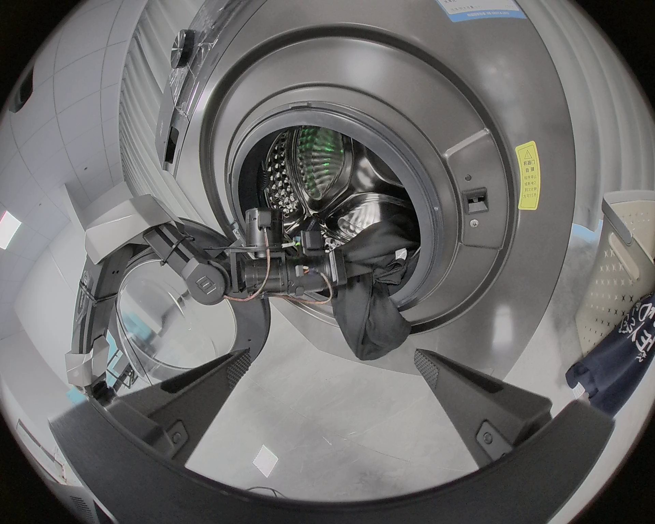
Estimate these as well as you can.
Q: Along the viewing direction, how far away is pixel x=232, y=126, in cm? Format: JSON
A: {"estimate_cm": 17.6}
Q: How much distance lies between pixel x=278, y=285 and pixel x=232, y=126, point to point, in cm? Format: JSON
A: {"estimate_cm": 21.7}
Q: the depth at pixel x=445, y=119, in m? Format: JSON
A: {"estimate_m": 0.094}
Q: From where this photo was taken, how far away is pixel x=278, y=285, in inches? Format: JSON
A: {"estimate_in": 8.5}
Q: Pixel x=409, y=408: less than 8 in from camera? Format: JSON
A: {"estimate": false}
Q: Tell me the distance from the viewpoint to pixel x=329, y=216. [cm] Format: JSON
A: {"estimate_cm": 59.5}
